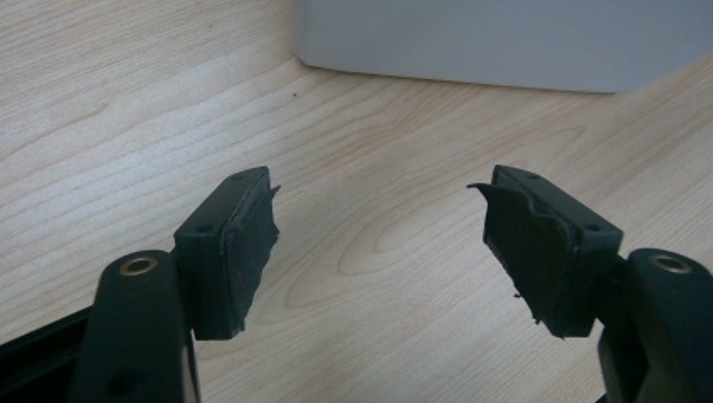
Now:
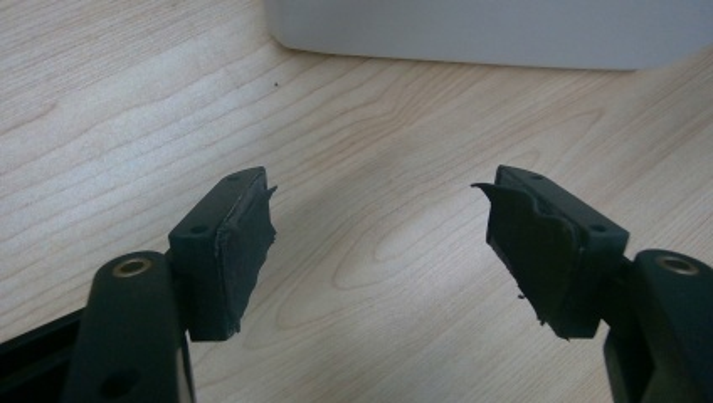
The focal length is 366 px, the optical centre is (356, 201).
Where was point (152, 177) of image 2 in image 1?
[184, 168]
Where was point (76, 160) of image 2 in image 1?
[121, 151]
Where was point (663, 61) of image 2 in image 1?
[635, 85]
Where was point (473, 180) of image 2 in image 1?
[468, 182]
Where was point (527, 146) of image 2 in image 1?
[515, 156]
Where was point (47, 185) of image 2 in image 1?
[95, 172]
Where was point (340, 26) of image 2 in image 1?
[352, 45]
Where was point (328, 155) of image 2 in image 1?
[338, 156]
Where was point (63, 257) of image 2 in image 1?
[103, 234]
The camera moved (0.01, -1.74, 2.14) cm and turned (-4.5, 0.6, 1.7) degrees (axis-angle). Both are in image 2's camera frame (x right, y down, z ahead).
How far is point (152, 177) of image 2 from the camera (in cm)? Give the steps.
Same point in image 1: (184, 168)
Lens distortion: small
With the camera's turn undone = (184, 168) rotated by (4.5, -0.6, -1.7) degrees = (176, 144)
Disparity in y = 144 - 177 = -33 px
Pixels from centre = 144 - 201 = -57 px
Depth = (focal length * move down - pixels from centre * move ahead) / disparity = (366 * (-1.74) - (-57) * 2.14) / (-33) = (-636.84 - (-121.98)) / (-33) = -514.86 / (-33) = 15.6 cm
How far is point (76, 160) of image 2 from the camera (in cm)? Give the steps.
Same point in image 1: (121, 151)
Lens distortion: small
With the camera's turn undone = (121, 151) rotated by (4.5, -0.6, -1.7) degrees = (111, 128)
Disparity in x = 111 - 76 = 35 px
Pixels from centre = 111 - 356 = -245 px
Depth = (focal length * move right - pixels from centre * move ahead) / disparity = (366 * 0.01 - (-245) * 2.14) / 35 = (3.66 - (-524.3)) / 35 = 527.96 / 35 = 15.1 cm
